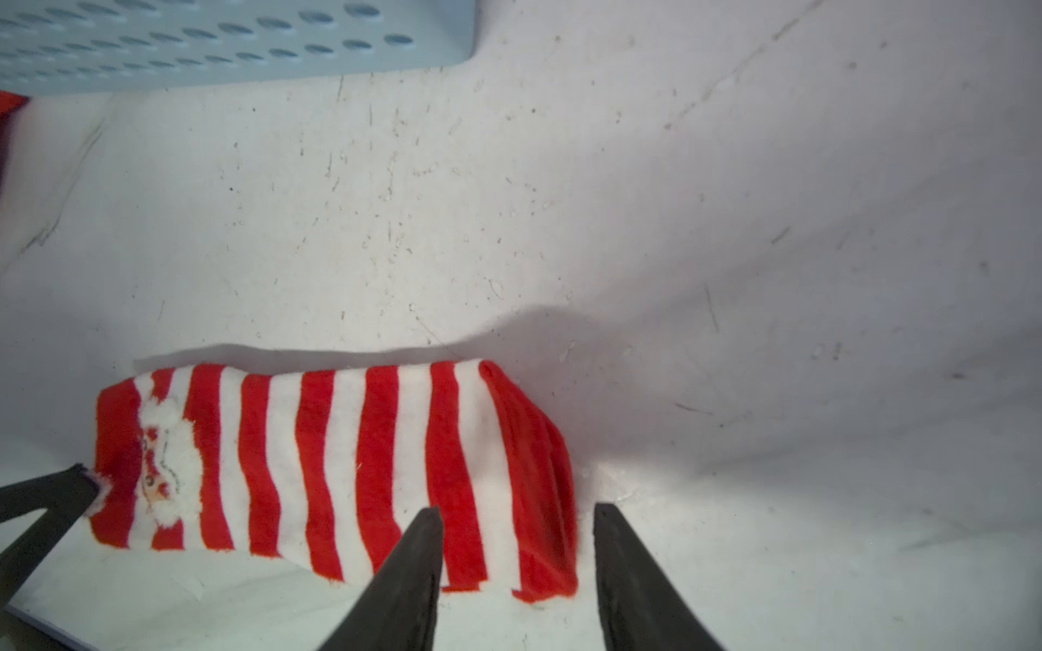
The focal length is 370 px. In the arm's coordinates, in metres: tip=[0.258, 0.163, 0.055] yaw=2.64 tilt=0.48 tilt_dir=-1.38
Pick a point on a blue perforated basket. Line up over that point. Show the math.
Blue perforated basket: at (106, 44)
Going straight down, the gripper lands at: (539, 479)
Offset right in the picture ≈ -0.146 m
Offset up in the picture ≈ 0.132 m
Picture right, in the arm's axes = (cos(yaw), sin(yaw)) = (cos(2.64), sin(2.64)) = (-0.877, 0.481)
Picture up, in the arm's axes = (-sin(yaw), cos(yaw)) = (-0.481, -0.877)
Move = offset right · picture right + offset up · picture up = -0.146 · (-0.877, 0.481) + 0.132 · (-0.481, -0.877) = (0.065, -0.186) m
New position = tip + move = (0.258, 0.163) + (0.065, -0.186) = (0.323, -0.023) m
Distance to move = √(0.065² + (-0.186)²) = 0.197 m
Already lined up (within 0.02 m)? 0.197 ≥ 0.02, so no
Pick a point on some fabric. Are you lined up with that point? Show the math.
Fabric: at (294, 466)
Going straight down, the gripper lands at: (539, 479)
Offset right in the picture ≈ -0.107 m
Offset up in the picture ≈ -0.015 m (measured parallel to the ground, though from here the point appears above the landing spot)
Picture right, in the arm's axes = (cos(yaw), sin(yaw)) = (cos(2.64), sin(2.64)) = (-0.877, 0.481)
Picture up, in the arm's axes = (-sin(yaw), cos(yaw)) = (-0.481, -0.877)
Move = offset right · picture right + offset up · picture up = -0.107 · (-0.877, 0.481) + (-0.015) · (-0.481, -0.877) = (0.101, -0.038) m
New position = tip + move = (0.258, 0.163) + (0.101, -0.038) = (0.359, 0.125) m
Distance to move = √(0.101² + (-0.038)²) = 0.108 m
Lined up (within 0.02 m)? 0.108 ≥ 0.02, so no
